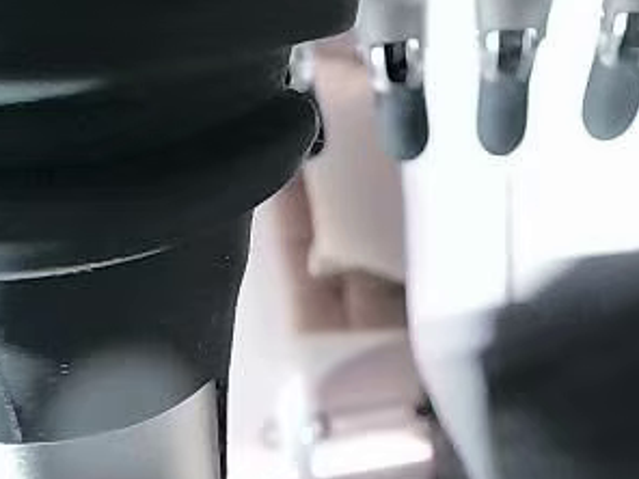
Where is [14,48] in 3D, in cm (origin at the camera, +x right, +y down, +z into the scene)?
(-1.9, -1.2, 4.9)

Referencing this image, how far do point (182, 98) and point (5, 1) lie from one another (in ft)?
0.04

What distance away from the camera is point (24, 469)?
71 mm

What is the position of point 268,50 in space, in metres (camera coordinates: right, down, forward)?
(-0.004, -0.016, 0.063)

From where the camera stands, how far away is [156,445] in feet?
0.24

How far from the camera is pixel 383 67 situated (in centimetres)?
16.1

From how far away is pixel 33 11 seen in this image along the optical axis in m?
0.05

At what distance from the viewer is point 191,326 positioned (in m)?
0.07

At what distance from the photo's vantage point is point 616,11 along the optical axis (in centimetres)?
15.0

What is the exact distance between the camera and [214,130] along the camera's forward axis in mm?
62

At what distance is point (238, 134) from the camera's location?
0.06m

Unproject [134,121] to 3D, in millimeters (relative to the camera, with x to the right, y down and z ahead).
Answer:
(-14, -9, 56)

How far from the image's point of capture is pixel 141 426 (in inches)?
2.83
